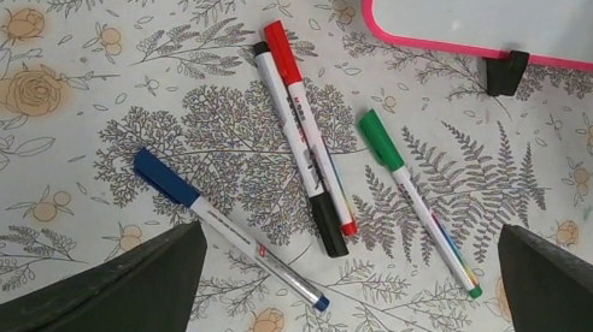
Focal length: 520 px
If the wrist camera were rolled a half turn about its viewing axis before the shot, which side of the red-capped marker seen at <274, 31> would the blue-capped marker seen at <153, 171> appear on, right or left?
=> right
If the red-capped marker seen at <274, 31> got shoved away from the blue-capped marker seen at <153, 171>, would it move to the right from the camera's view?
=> yes
